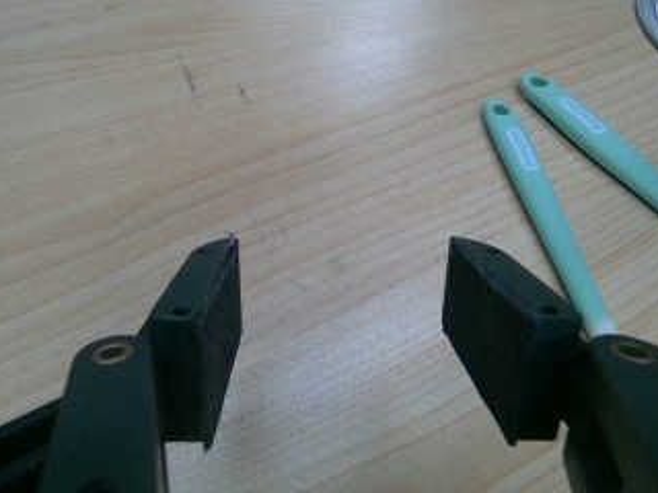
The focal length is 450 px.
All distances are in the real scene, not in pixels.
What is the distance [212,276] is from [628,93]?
0.23m

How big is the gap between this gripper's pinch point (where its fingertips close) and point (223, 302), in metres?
0.04

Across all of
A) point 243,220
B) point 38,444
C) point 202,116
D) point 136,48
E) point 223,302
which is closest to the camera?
point 38,444

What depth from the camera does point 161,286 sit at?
15.4 cm

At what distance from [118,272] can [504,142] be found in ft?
0.54

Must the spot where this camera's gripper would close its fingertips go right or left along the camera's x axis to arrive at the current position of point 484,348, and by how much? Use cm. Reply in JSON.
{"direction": "right", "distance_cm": 2.8}

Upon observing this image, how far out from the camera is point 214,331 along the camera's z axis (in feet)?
0.26

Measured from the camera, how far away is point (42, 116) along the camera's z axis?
0.19m

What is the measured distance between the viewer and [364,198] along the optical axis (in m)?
0.18

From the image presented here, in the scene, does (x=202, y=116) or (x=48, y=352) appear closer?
(x=48, y=352)

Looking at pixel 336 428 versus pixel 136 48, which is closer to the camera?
pixel 336 428

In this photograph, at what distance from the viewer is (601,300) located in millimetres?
159

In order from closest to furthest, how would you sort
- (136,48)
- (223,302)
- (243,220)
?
(223,302), (243,220), (136,48)

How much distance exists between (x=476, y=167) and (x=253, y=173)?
0.308ft

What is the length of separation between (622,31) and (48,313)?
0.31 meters

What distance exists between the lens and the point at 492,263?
0.291ft

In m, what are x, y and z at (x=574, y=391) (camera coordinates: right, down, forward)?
(0.038, 0.022, 0.071)

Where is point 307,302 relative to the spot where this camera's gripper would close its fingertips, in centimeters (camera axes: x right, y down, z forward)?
(-1.0, 1.2, 4.2)

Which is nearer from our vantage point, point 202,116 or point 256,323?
point 256,323

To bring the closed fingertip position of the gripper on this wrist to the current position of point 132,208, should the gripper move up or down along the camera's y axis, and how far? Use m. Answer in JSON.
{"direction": "up", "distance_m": 0.022}

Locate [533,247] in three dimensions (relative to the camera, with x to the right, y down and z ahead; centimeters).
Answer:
(7.7, 0.0, 17.4)

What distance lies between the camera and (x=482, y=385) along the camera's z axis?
0.292ft

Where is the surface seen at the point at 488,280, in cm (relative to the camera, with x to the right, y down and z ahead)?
(2.9, 0.6, 8.5)

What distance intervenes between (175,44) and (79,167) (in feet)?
0.29

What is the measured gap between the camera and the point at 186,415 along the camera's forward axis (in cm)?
7.3

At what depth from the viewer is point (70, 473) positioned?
0.05m

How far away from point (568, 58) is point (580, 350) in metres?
0.22
